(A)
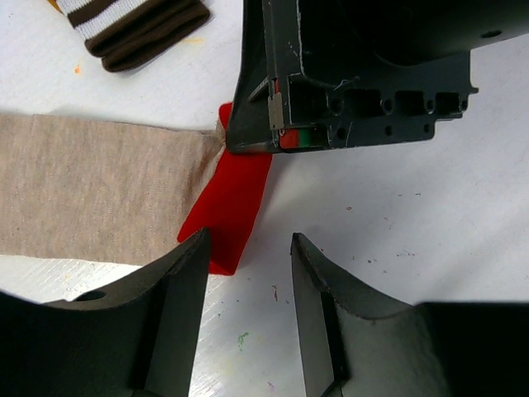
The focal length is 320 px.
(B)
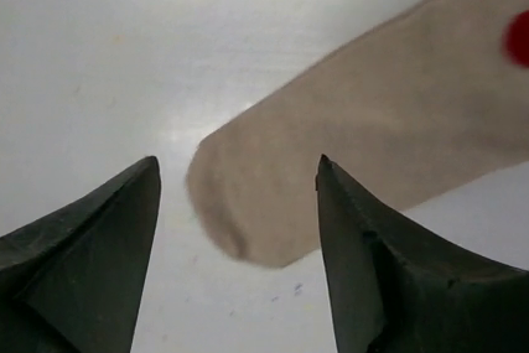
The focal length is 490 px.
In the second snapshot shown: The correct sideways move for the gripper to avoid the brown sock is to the left.
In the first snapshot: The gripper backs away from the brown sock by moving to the right.
